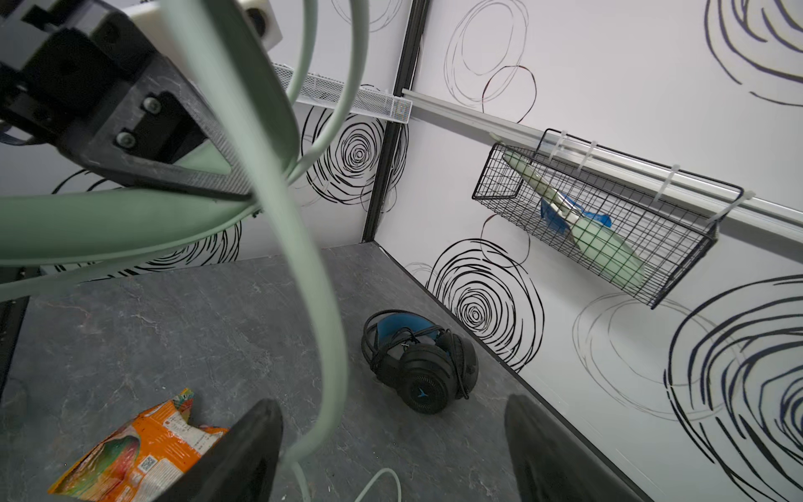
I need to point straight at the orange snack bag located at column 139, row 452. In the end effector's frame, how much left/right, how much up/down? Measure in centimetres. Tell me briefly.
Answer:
Go 25.9 cm left and 21.8 cm down.
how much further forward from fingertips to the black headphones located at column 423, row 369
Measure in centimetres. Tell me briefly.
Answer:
That'd be 24.3 cm.
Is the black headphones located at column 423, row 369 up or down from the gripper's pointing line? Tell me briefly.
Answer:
Go down.
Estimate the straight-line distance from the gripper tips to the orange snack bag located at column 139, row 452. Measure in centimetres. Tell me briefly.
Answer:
Looks like 35.6 cm.
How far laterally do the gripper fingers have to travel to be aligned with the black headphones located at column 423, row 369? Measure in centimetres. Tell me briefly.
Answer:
Roughly 5.1 cm right.
